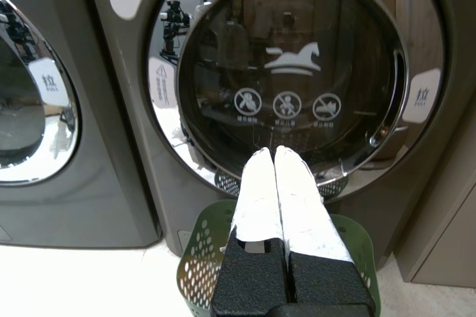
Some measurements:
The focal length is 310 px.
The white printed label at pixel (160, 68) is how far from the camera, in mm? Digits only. 553
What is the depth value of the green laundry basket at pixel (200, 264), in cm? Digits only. 71.9
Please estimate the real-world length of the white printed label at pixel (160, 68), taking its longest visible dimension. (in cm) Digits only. 9.1
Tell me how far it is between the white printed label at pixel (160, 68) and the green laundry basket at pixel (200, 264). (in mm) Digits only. 437
